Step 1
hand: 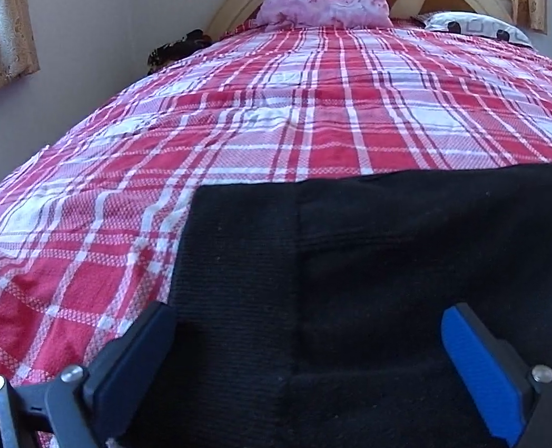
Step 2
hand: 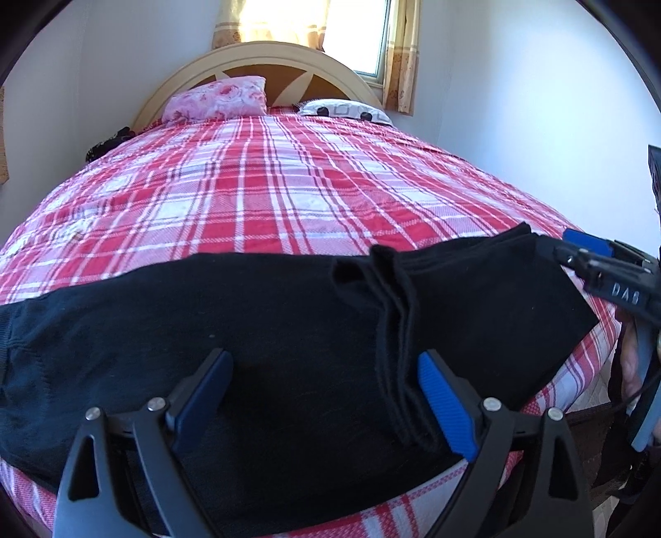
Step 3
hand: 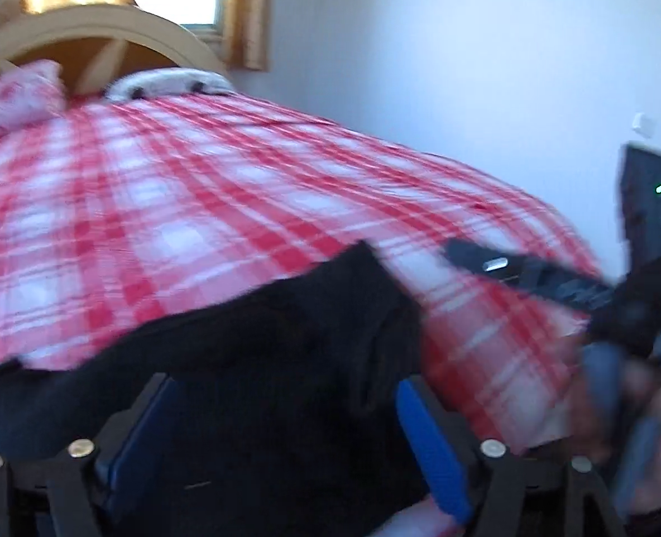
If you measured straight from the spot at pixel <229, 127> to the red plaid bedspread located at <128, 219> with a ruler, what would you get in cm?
55.2 cm
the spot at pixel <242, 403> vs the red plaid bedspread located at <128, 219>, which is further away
the red plaid bedspread located at <128, 219>
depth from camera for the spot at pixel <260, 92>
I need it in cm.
189.9 cm
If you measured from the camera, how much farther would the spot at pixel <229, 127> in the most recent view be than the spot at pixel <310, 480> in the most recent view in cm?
65.1 cm
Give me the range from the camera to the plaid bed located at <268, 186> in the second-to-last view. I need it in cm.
31.5 cm
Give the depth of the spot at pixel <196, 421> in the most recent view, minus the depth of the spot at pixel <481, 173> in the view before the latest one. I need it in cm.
-55.1 cm
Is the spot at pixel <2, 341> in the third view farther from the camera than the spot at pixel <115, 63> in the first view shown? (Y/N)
N
